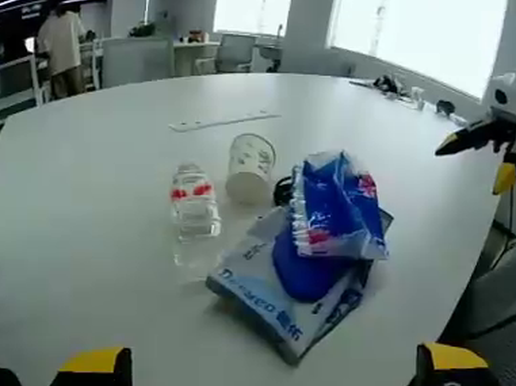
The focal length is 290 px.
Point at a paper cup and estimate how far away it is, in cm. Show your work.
Position in the image: (252, 152)
Edge pixels: (229, 166), (271, 171)
Size in the image = √((271 - 229)² + (171 - 166)²) = 42 px
Physical size ≈ 5.5 cm
Depth = focal length × physical size / size in the image = 290 × 5.5 / 42 = 38.0 cm
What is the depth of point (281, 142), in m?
0.56
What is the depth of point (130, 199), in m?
0.35
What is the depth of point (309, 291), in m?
0.26
